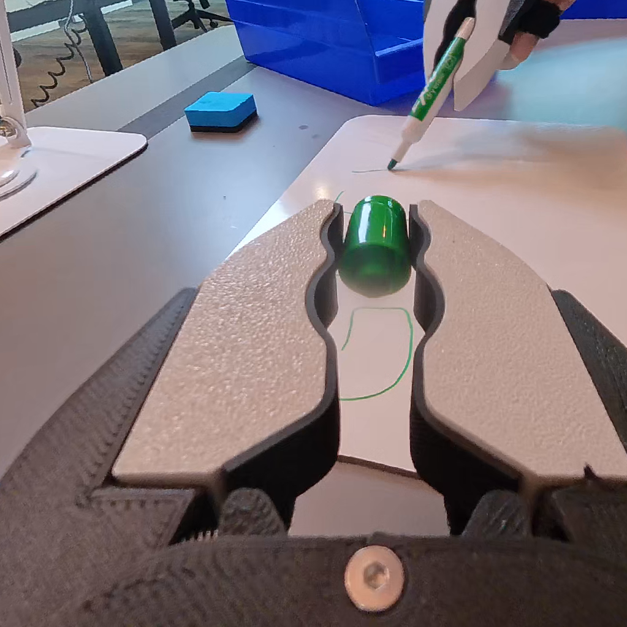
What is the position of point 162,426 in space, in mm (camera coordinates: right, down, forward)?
(-20, 14, 76)

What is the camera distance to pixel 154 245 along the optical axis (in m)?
0.32

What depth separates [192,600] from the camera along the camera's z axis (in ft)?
0.18

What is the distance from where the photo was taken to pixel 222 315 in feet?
0.30

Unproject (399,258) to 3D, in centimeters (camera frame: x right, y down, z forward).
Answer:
(2.1, -1.4, 11.6)

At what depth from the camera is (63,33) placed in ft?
13.87

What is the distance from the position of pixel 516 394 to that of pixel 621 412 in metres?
0.01

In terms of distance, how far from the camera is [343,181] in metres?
0.34

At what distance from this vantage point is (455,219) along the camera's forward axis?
4.38 inches

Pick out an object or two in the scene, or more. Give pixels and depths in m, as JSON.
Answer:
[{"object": "blue foam eraser", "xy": [220, 111], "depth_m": 0.430}]

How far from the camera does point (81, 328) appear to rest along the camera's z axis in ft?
0.90

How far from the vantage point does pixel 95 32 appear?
2178 mm
